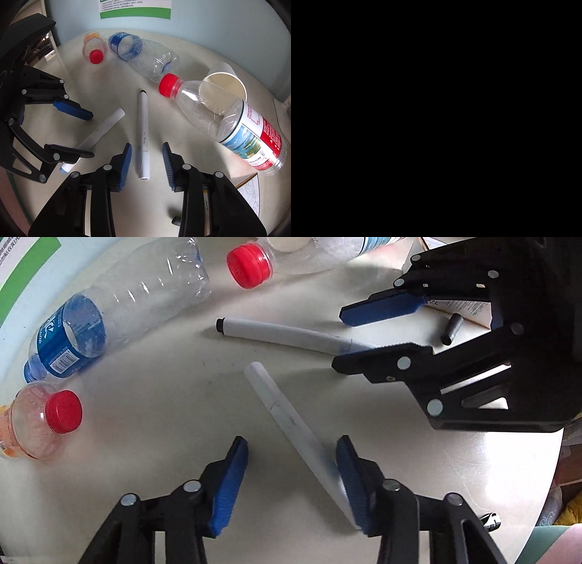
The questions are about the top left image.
3D distance between the red-capped bottle at pixel x=227, y=118 and the cup at pixel x=223, y=83 (m) = 0.053
the blue-label bottle at pixel x=142, y=51 farther than the red-capped bottle at pixel x=227, y=118 by (m) = 0.079
farthest of the black-tipped marker at pixel x=143, y=131 and point x=206, y=184 = black-tipped marker at pixel x=143, y=131
nearest to cam (the cup at pixel x=223, y=83|the orange bottle at pixel x=94, y=49) = cup
point x=70, y=155 range from camera (m) = 0.103
closer one (point x=113, y=146, point x=202, y=35) = point x=113, y=146
measured depth of point x=93, y=138 (m) = 0.134
camera-to-point x=67, y=108 distance (m) = 0.122
